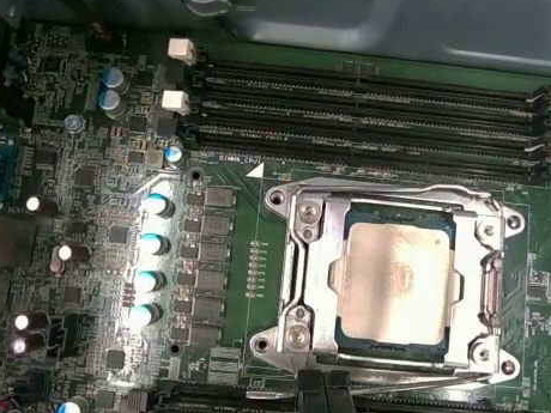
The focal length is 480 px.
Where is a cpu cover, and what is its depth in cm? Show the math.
Position in the image: (319, 230)
Opposite edges: (282, 281), (502, 294)
Span in the image = √((502 - 282)² + (294 - 281)²) = 220 px
True span ≈ 8.3 cm
Distance = focal length × true span / span in the image = 480 × 8.3 / 220 = 18.1 cm
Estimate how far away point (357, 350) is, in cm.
17.7
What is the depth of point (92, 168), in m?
0.18
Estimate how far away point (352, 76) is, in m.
0.19
